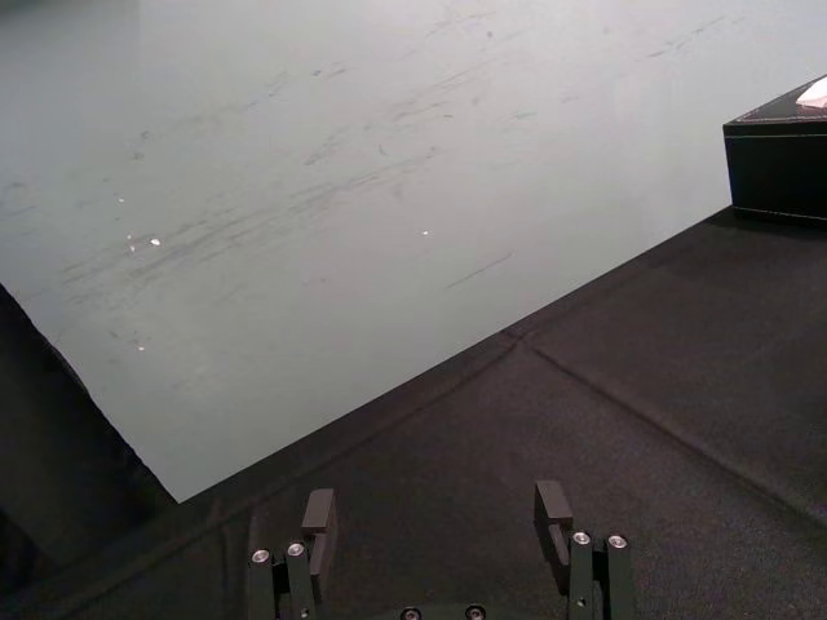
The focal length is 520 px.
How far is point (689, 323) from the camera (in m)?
0.440
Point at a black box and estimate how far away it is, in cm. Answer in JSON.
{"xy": [781, 162], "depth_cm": 46.5}
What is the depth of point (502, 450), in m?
0.414
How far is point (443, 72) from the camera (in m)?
0.673
